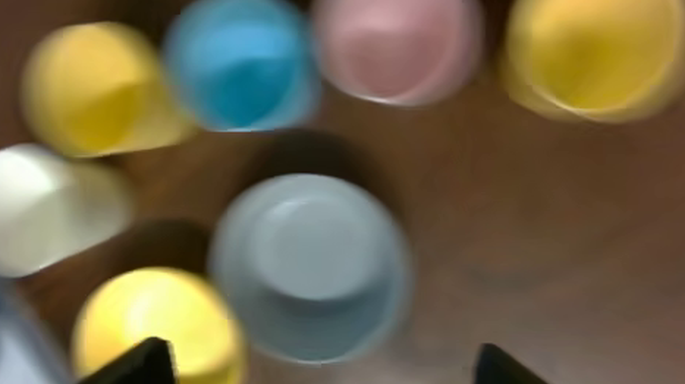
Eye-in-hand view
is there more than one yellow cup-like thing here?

yes, there's more than one yellow one.

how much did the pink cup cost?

i can't tell the pink cup's price from a photo.

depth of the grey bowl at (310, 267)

13.4 inches.

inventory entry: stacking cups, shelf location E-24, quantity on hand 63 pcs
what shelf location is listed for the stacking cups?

the stacking cups are listed at shelf location E-24.

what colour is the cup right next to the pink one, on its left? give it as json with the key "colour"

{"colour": "blue"}

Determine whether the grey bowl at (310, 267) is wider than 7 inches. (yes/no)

No.

